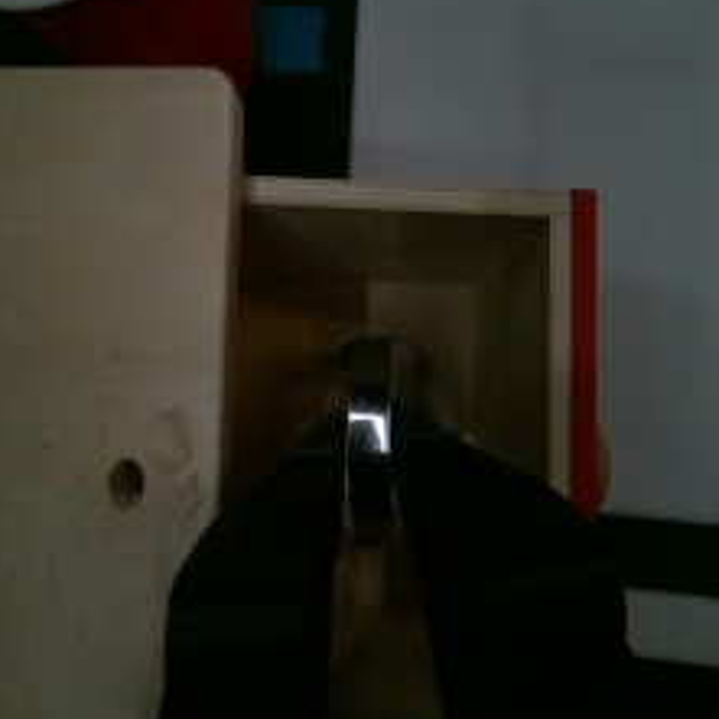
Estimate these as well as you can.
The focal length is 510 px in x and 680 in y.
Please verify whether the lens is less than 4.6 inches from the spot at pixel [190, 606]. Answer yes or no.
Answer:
Yes
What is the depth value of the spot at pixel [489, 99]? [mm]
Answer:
The spot at pixel [489, 99] sits about 211 millimeters away.
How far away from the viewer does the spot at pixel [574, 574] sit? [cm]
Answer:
I'd say 7.2 centimeters.
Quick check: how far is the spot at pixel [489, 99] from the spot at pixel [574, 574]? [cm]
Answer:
Roughly 17.5 centimeters in a straight line.
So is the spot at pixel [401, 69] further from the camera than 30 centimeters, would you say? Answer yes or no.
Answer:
No
